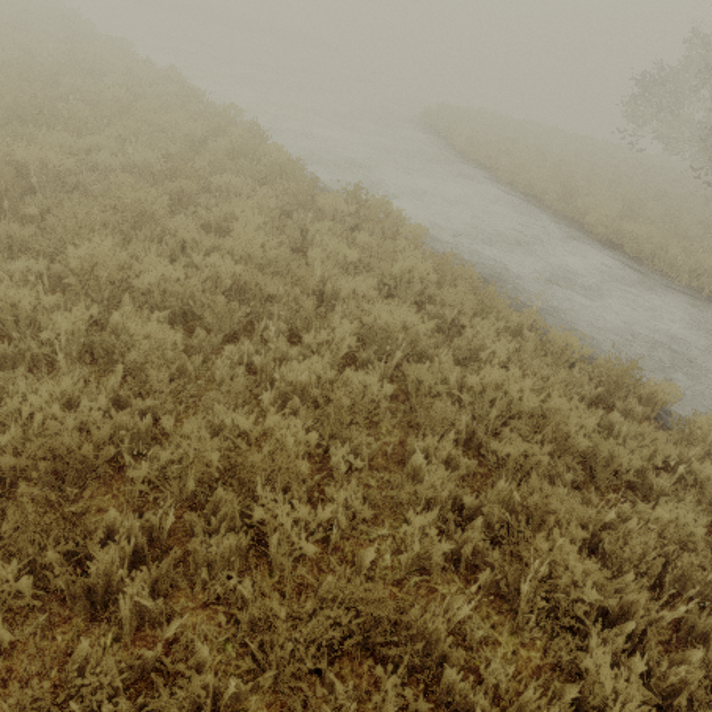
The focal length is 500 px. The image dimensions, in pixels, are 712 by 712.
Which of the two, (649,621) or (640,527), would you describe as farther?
(640,527)

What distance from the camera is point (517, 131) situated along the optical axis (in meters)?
23.8

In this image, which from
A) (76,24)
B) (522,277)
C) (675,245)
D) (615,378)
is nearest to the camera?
(615,378)

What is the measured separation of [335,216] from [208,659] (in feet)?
22.5

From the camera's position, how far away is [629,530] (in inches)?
154

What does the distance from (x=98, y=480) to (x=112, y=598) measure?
1.01m

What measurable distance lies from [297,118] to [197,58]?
11304 millimetres

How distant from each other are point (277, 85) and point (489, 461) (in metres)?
23.4

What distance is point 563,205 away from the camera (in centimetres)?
1385

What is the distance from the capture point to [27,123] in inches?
347

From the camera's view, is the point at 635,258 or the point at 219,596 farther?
the point at 635,258

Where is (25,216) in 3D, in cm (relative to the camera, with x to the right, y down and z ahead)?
(-402, -177, 659)

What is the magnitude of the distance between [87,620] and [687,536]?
4481mm

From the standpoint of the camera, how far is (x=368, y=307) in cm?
580

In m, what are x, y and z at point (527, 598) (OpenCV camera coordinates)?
(1.14, 1.56, 3.33)

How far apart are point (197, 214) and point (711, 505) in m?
7.29

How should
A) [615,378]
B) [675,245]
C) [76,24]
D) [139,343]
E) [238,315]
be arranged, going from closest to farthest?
1. [139,343]
2. [238,315]
3. [615,378]
4. [675,245]
5. [76,24]

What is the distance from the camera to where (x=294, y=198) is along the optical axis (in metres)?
8.36

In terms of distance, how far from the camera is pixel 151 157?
834 centimetres

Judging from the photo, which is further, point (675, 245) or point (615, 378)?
point (675, 245)

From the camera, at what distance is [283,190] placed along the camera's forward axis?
8.47 m

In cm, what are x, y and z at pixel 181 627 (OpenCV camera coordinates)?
(-97, 153, 316)
